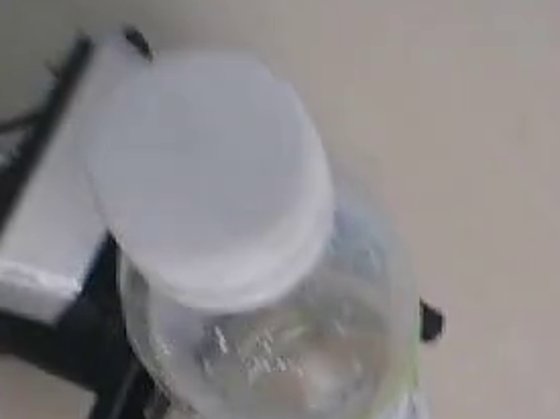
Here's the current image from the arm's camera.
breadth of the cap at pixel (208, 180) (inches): 1.4
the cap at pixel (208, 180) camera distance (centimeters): 16.2
